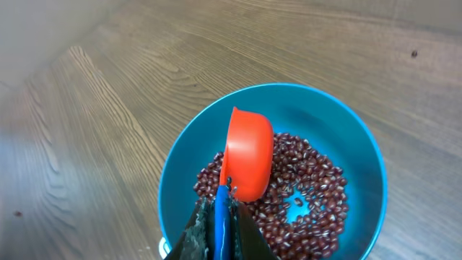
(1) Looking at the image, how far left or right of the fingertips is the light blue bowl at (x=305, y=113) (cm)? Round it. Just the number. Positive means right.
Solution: 7
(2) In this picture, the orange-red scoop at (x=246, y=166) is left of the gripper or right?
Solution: right
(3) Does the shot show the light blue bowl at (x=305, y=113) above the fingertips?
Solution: yes
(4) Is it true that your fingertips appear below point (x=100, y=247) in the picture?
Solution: no
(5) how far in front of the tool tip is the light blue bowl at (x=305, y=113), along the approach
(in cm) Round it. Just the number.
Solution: 13
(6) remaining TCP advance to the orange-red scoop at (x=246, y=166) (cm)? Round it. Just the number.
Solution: 4
